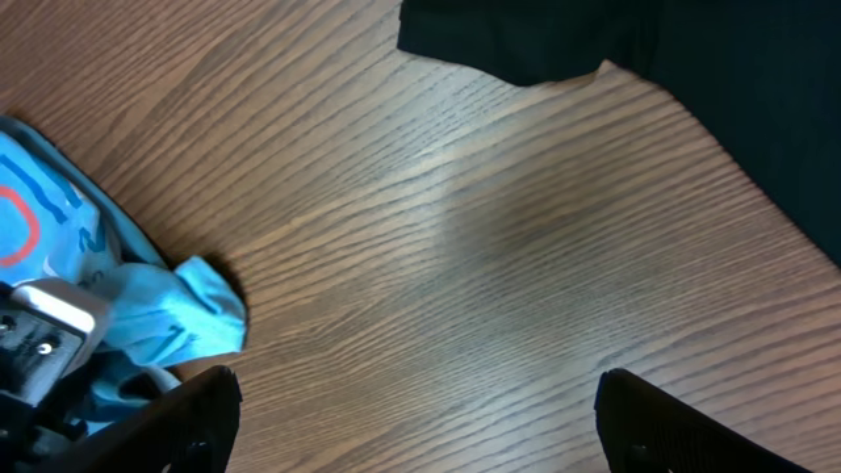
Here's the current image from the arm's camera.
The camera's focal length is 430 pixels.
Robot self-check: advance 40cm in gripper direction; still short of the pale blue cloth @ (71, 238)? (yes/no)
Answer: No
From the jaws, how far left or right is the black garment @ (743, 54), in cm? Reply in plain English.
Answer: 16.5cm right, approximately.
Relative to my fingertips, how far to the side is the pale blue cloth @ (71, 238), in cm? Reply in plain English.
Answer: About 24.6cm left.
Please report the distance between the lens and the black garment @ (743, 54). In cm, please. Reply in plain English.
Answer: Depth: 21.4cm.
